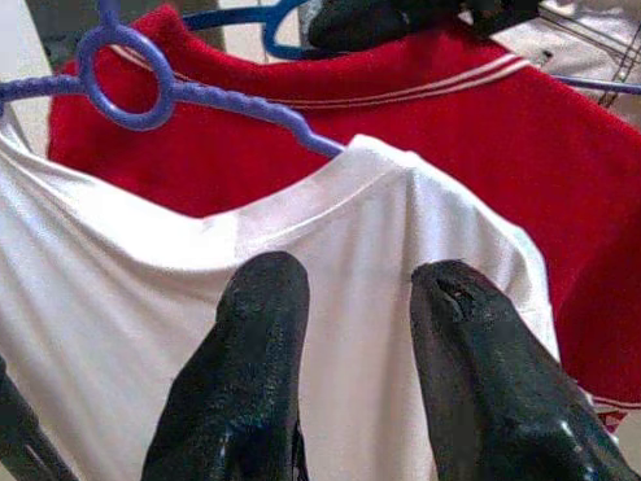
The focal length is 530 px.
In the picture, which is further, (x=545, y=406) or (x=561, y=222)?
(x=561, y=222)

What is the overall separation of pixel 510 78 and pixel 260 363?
247 mm

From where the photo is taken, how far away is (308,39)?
0.271 metres

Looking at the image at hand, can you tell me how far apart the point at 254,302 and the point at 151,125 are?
18.2 cm

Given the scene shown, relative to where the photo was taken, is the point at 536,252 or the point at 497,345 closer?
the point at 497,345

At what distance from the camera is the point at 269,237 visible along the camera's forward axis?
25.7 cm

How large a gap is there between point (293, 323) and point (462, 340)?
0.077 feet

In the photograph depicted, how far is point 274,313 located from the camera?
0.246 feet

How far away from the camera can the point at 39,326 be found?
31.4cm

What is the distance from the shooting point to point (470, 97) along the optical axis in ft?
0.903

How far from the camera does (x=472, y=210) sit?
0.224 m

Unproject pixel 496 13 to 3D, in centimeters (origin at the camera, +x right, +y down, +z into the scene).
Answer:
(8.0, -10.4, 24.1)

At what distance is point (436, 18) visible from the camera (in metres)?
0.249

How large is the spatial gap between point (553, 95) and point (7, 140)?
279 mm

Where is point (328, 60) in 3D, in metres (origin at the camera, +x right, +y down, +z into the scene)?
(0.004, -0.093, 0.272)

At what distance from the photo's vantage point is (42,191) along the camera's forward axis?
275 millimetres

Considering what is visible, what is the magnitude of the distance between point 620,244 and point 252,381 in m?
0.293

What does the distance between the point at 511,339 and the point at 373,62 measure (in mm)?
220

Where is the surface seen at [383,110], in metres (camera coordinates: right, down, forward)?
(0.034, -0.070, 0.284)

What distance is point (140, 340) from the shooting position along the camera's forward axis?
0.312m

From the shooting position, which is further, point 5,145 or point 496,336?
point 5,145
